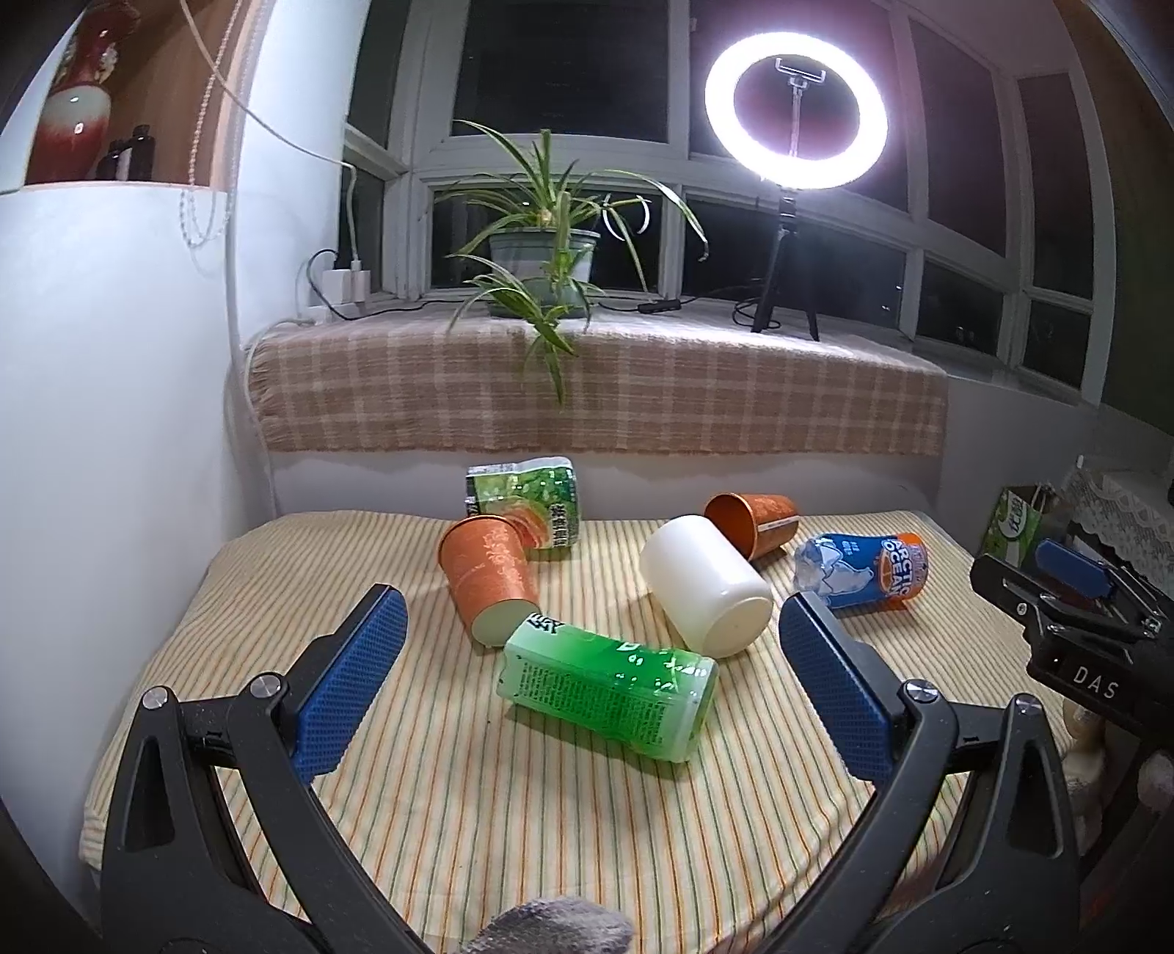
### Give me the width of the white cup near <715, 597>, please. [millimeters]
67 mm.

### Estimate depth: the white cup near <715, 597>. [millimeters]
273 mm.

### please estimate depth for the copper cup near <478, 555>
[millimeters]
307 mm.

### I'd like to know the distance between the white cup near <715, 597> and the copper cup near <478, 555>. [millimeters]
163 mm.

